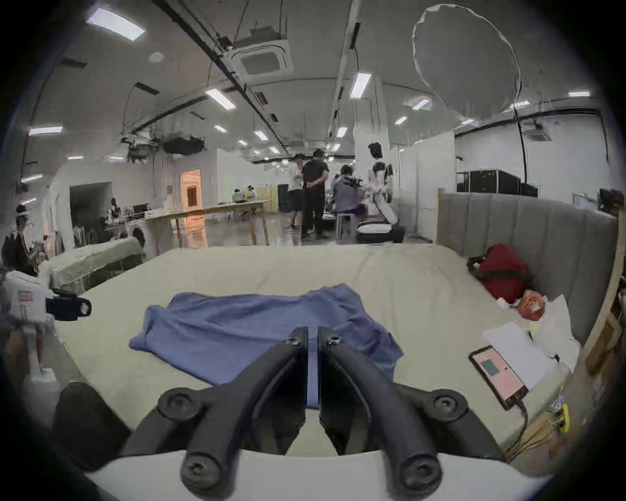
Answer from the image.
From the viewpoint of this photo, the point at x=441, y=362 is 26.4 centimeters away.
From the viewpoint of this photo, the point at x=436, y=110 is 510.6 centimeters away.
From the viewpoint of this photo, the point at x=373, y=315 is 44.9 centimeters away.
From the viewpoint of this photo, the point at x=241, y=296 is 54.3 centimeters away.
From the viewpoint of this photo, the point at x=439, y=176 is 226.7 centimeters away.
